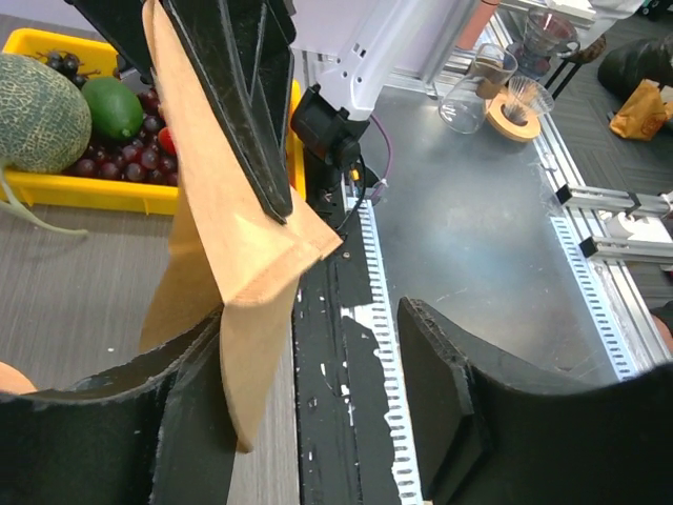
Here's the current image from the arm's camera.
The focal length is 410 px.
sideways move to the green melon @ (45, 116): 0.27 m to the left.
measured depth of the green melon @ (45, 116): 0.39 m.
